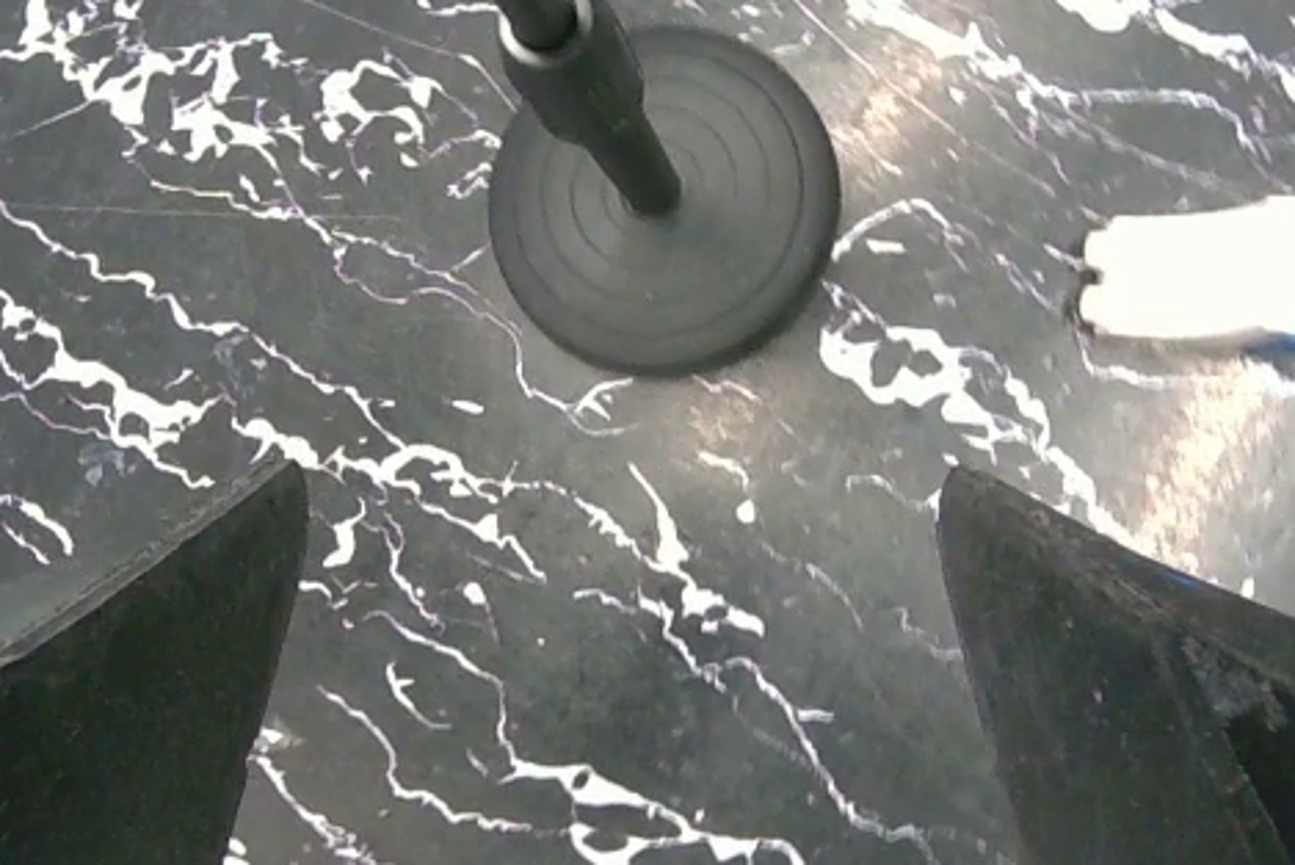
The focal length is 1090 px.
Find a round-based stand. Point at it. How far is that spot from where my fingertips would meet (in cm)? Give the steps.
Where the fingertips would meet: pixel (620, 492), depth ≈ 14.9 cm
Round-based stand: pixel (688, 288), depth ≈ 32.7 cm
Ahead = object depth - fingertip depth = 32.7 - 14.9 = 17.8 cm
Right of the fingertips ≈ 1.8 cm
Down from the fingertips ≈ -4.0 cm
Straight-line distance = √(ahead² + right² + down²) = √(17.8² + 1.8² + (-4.0)²) = 18.3 cm
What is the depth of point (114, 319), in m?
0.380
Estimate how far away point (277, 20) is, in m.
0.379
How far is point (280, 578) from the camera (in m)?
0.141
